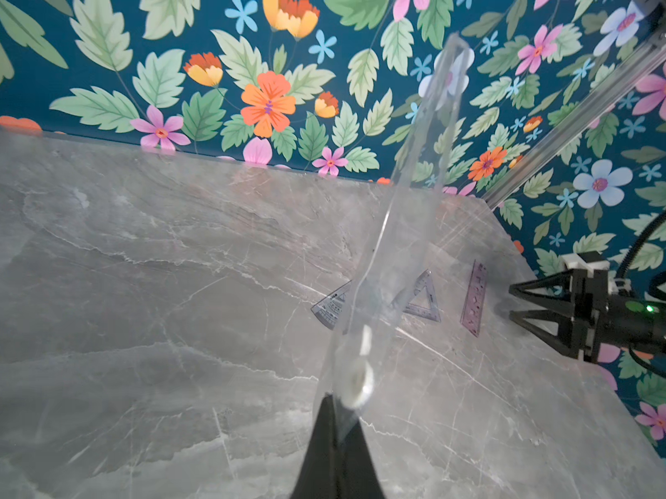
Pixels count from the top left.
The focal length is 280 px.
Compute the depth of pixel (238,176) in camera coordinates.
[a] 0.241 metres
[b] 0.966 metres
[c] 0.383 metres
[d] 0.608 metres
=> [c]
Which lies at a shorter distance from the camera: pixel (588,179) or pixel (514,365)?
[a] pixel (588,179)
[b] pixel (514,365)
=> [b]
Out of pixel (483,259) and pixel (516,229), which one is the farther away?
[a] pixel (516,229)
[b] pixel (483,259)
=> [a]
